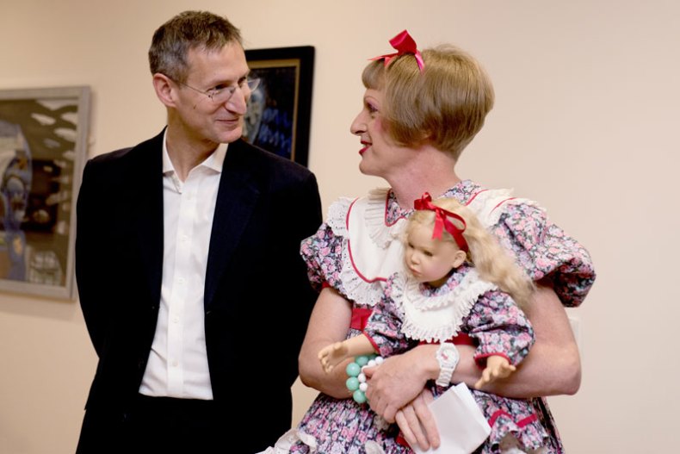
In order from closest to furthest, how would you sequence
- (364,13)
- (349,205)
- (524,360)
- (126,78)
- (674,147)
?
(524,360) → (349,205) → (674,147) → (364,13) → (126,78)

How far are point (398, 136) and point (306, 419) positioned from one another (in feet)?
2.13

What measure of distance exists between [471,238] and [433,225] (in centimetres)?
8

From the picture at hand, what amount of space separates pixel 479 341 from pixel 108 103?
2.96 metres

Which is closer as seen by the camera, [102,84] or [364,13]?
[364,13]

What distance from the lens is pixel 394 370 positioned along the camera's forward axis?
1521 mm

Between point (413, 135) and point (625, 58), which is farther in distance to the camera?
point (625, 58)

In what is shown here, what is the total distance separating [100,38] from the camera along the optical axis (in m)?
3.99

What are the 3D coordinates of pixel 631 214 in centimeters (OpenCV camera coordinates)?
(99, -4, 265)

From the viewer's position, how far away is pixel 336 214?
1.82m

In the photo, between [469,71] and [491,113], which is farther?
[491,113]

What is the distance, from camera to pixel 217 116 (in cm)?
221

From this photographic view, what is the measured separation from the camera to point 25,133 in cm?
416

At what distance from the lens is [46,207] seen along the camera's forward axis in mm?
4125

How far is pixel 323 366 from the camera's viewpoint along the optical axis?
153 cm

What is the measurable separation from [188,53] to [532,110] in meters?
1.27

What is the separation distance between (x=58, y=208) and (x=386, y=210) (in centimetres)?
283

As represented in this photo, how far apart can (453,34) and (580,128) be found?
0.62 m

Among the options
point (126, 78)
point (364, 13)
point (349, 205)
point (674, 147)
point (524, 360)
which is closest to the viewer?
point (524, 360)

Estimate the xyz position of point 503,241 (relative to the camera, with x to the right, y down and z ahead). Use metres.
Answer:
(0.33, 0.03, 1.56)

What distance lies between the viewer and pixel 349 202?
1.84 metres

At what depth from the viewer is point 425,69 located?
1606mm

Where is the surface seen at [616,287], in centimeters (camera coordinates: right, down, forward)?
(95, 21, 267)
